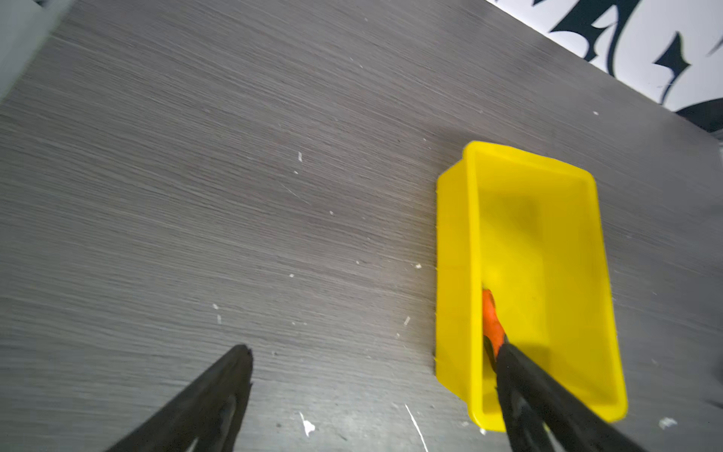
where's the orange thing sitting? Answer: inside the yellow container
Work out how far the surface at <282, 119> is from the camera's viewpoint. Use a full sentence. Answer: The surface at <282, 119> is at a depth of 287 mm.
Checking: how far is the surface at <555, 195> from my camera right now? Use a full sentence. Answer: The scene depth at the surface at <555, 195> is 320 mm.
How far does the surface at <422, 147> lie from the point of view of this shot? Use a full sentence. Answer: In this image, the depth of the surface at <422, 147> is roughly 334 mm.
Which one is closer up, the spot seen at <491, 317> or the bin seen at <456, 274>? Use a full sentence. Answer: Between the spot seen at <491, 317> and the bin seen at <456, 274>, the lens is nearest to the bin.
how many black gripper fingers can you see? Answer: two
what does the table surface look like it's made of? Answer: grey wood or wood-effect laminate
